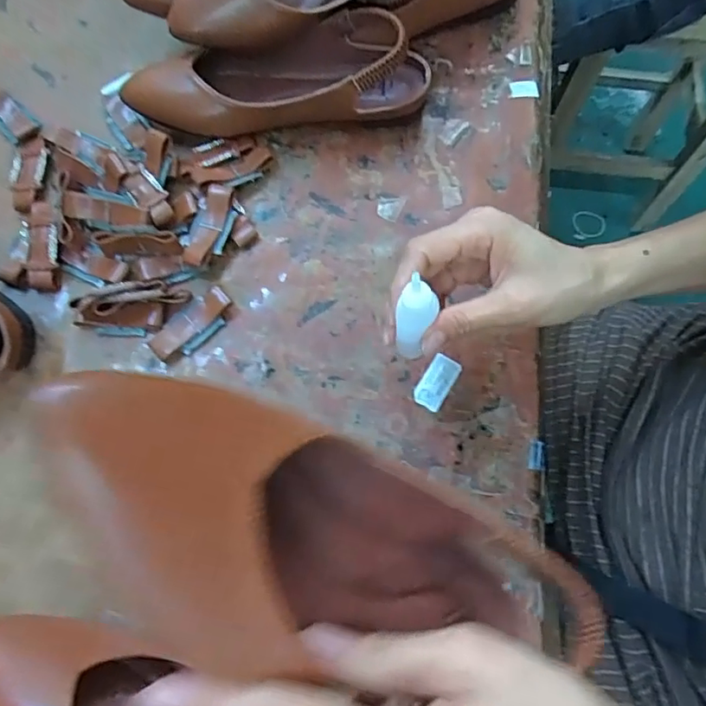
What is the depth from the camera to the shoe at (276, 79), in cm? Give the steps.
Edge pixels: (119, 92), (426, 61)
Actual size parallel to the image plane ≈ 24.4 cm
Size in pixels = √((426 - 119)² + (92 - 61)²) = 309 px
Focal length ≈ 530 px
Distance from the camera = focal length × actual size / size in pixels = 530 × 24.4 / 309 = 41.9 cm
